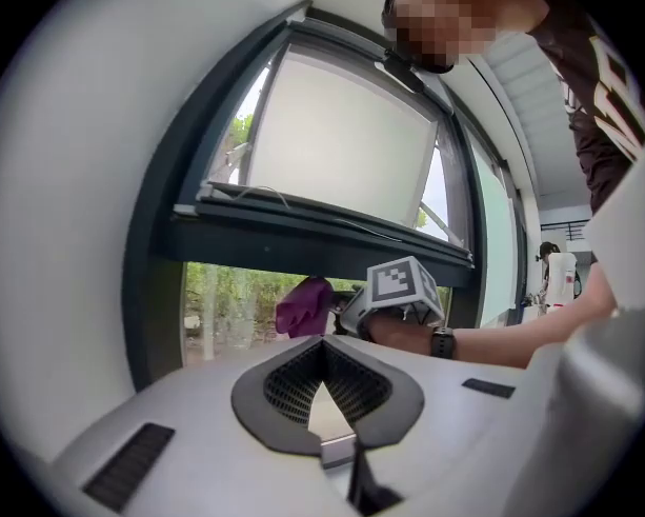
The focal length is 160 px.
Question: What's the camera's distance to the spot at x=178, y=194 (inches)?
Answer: Around 6.5 in.

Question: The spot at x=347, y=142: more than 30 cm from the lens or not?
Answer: Yep.

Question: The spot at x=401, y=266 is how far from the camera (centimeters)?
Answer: Around 18.7 cm.

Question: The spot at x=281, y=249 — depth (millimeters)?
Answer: Around 235 mm.

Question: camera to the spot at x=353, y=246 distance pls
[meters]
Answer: Around 0.277 m.

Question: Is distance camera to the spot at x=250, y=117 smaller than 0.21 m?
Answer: Nope.

